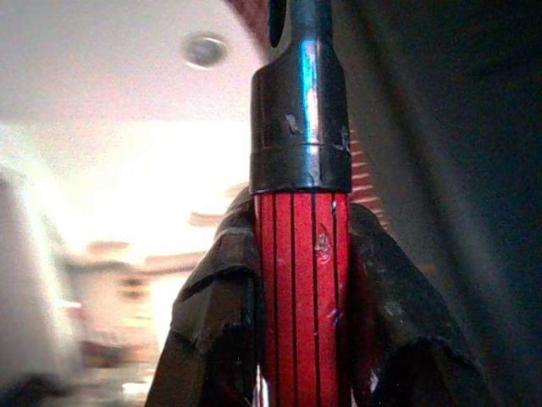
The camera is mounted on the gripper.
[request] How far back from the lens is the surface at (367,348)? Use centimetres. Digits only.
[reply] 6.1
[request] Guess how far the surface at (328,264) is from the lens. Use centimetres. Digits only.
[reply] 6.8
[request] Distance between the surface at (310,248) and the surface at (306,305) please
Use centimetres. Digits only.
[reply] 1.1
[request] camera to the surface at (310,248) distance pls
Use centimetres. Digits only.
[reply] 6.8
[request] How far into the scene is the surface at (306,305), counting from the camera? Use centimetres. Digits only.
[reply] 6.6
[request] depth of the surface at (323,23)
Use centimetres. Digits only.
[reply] 7.3
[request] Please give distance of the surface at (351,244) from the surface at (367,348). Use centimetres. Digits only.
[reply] 2.1
